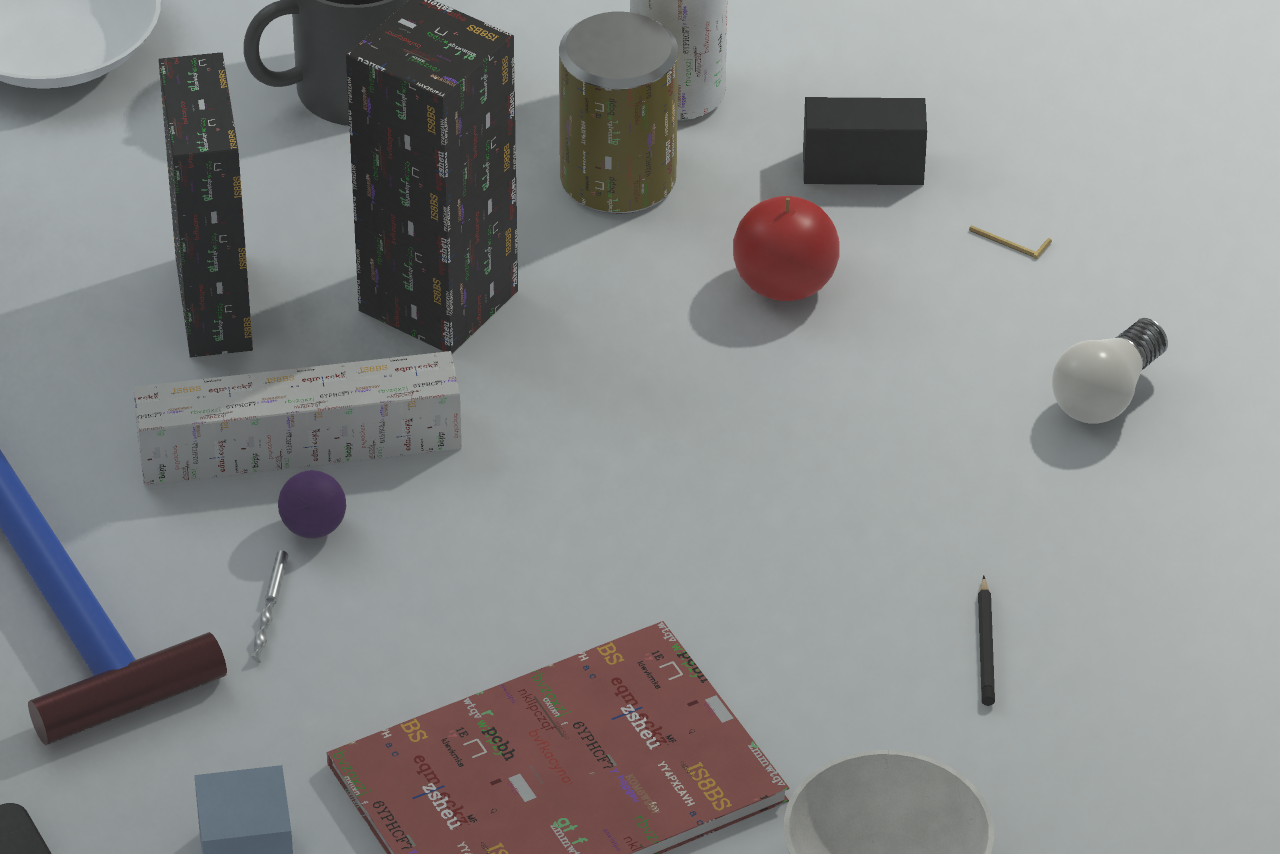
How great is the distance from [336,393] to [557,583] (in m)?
0.178

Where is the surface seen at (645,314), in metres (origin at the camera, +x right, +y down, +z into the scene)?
(0.003, -0.069, 2.844)

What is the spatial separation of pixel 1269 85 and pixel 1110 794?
63.3 centimetres

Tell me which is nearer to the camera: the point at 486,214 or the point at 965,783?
the point at 965,783

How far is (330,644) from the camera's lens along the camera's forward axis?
2.641 meters

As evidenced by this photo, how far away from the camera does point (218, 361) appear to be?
2.811 metres

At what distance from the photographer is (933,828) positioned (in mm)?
2528

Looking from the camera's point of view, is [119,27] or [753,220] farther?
[119,27]

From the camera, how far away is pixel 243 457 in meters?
2.731

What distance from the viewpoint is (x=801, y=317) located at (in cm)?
284.2

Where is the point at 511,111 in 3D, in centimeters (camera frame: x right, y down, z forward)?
(-7.7, -18.8, 275.4)

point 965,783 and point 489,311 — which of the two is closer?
point 965,783

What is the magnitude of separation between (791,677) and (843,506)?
142 mm

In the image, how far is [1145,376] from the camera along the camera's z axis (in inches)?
110.47

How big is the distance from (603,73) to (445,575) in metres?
0.354

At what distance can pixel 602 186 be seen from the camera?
2892 millimetres

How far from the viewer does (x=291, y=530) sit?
8.820 ft
